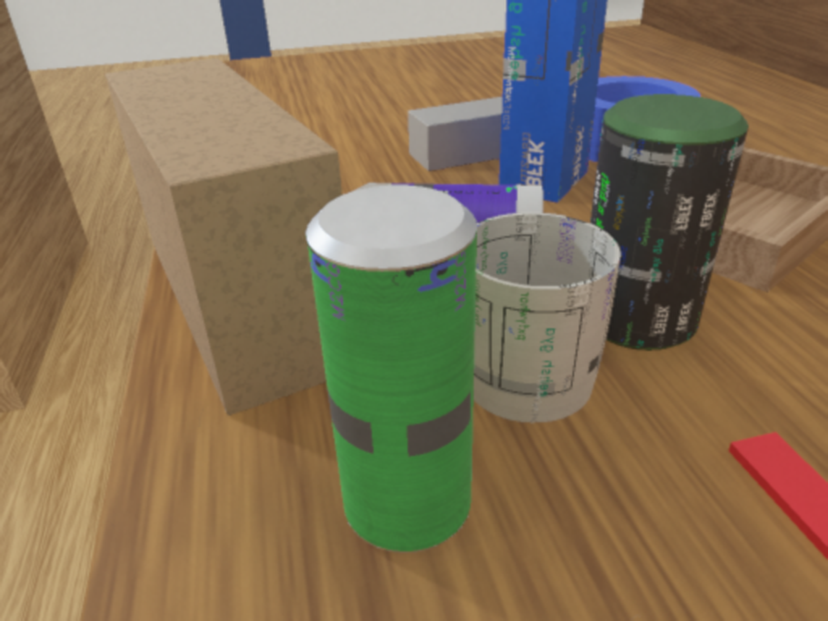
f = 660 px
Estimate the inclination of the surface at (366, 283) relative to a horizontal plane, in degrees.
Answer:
90 deg
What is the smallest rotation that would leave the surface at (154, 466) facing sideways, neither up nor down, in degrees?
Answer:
90 deg
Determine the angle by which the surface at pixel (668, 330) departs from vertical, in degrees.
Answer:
0 deg
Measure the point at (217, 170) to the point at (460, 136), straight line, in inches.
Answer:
13.6 inches
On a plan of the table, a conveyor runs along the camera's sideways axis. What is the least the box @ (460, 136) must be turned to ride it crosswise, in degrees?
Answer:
70 deg
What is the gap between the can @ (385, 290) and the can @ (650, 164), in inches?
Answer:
5.0 inches
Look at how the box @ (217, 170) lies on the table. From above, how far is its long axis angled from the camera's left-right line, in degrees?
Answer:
62 deg
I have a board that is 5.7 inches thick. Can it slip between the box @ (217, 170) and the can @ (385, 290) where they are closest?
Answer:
No
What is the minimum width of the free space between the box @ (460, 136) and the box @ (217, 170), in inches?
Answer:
6.6 inches
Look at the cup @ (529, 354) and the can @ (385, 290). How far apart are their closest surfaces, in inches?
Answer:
1.5 inches
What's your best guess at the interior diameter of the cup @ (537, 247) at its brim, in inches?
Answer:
2.7 inches
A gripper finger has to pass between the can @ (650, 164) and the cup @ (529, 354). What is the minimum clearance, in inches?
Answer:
0.7 inches
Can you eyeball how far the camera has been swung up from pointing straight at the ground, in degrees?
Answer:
56 deg
